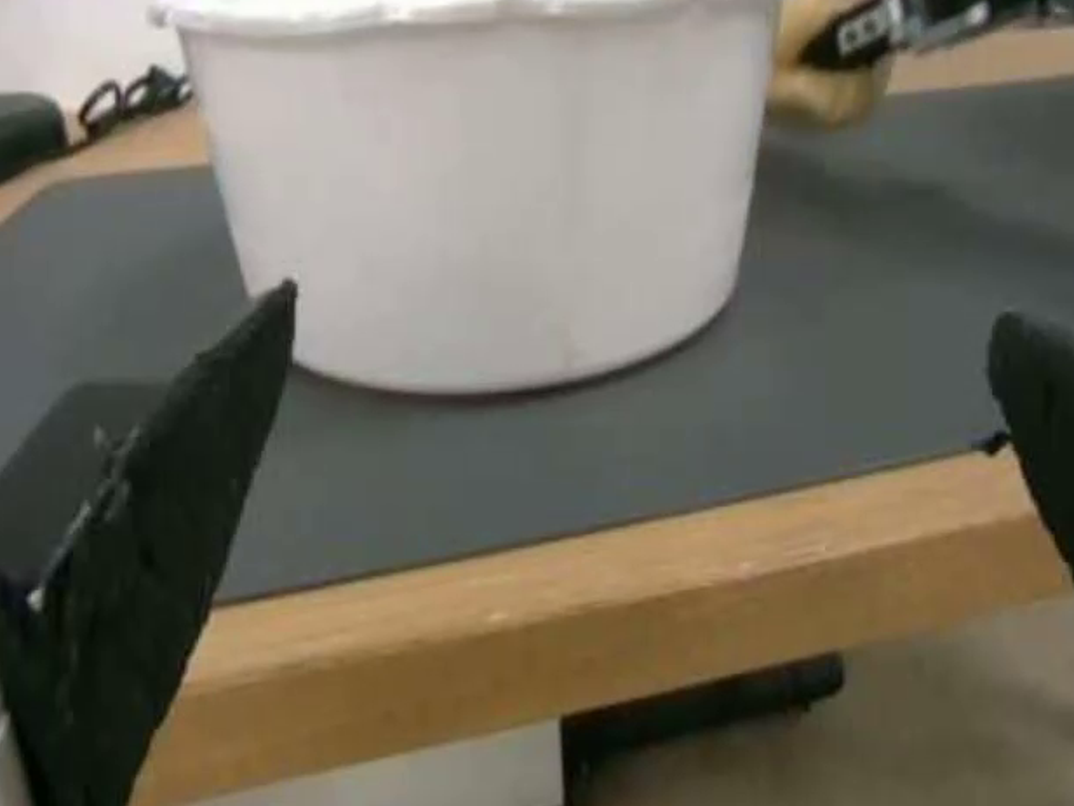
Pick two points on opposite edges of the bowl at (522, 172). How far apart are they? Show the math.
True span: about 18.0 cm
Opposite edges: (220, 188), (756, 161)
Span in the image = sqrt((756 - 220)^2 + (188 - 161)^2) = 537 px
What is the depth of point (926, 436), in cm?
24.8
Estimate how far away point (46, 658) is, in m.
0.073
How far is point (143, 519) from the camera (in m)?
0.087
